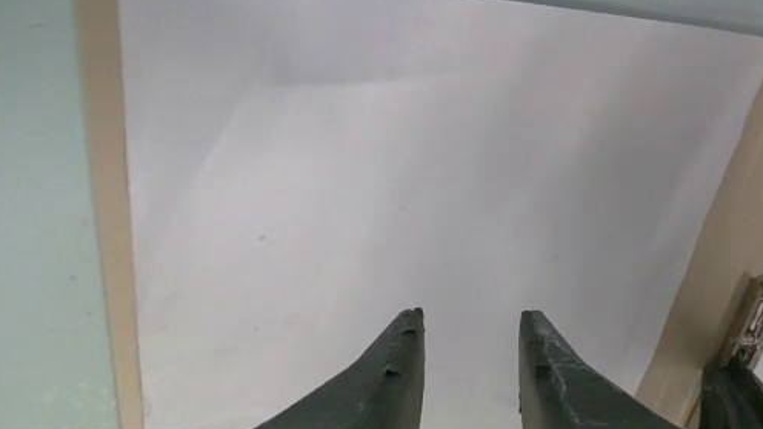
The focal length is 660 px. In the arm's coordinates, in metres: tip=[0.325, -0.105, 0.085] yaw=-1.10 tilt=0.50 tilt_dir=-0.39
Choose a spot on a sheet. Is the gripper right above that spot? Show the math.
Sheet: pixel (411, 146)
Where the gripper would land: (382, 188)
Gap right in the image ≈ 0.011 m
Gap up in the image ≈ 0.012 m
Image right, in the arm's axes = (cos(yaw), sin(yaw)) = (cos(-1.10), sin(-1.10)) = (0.454, -0.891)
Image up, in the arm's axes = (-sin(yaw), cos(yaw)) = (0.891, 0.454)
Move = gap right · image right + gap up · image up = 0.011 · (0.454, -0.891) + 0.012 · (0.891, 0.454) = (0.016, -0.004) m
Goal = tip + move = (0.325, -0.105) + (0.016, -0.004) = (0.341, -0.109) m
Length of the move = √(0.016² + (-0.004)²) = 0.016 m
Lined up (within 0.02 m)? 0.016 < 0.02, so yes
